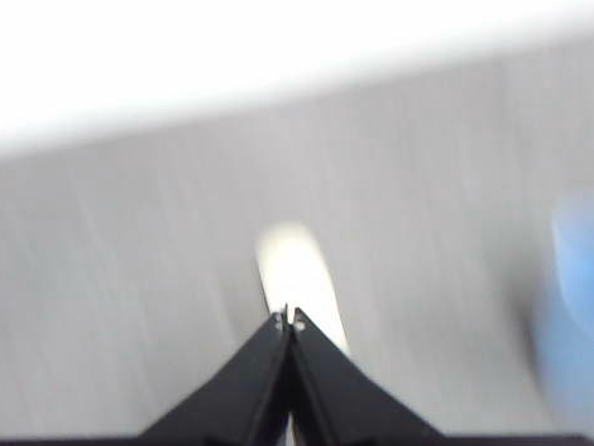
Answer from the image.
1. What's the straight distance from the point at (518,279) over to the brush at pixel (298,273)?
Straight-line distance, the point at (518,279) to the brush at pixel (298,273): 21.3 centimetres.
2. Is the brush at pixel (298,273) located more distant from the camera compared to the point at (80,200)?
No
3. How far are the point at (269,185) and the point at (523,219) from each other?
Measured point to point, the point at (269,185) and the point at (523,219) are 26.8 centimetres apart.
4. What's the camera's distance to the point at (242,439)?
Along the camera's viewing axis, the point at (242,439) is 7.9 centimetres out.
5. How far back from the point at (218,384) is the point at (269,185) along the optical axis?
The distance from the camera to the point at (269,185) minus the distance to the point at (218,384) comes out to 53.9 centimetres.
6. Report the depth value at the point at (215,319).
Measured from the camera, the point at (215,319) is 49.8 centimetres away.
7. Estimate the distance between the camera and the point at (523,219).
The distance from the camera to the point at (523,219) is 59.1 centimetres.
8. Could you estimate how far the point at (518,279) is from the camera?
The estimated depth of the point at (518,279) from the camera is 53.2 centimetres.
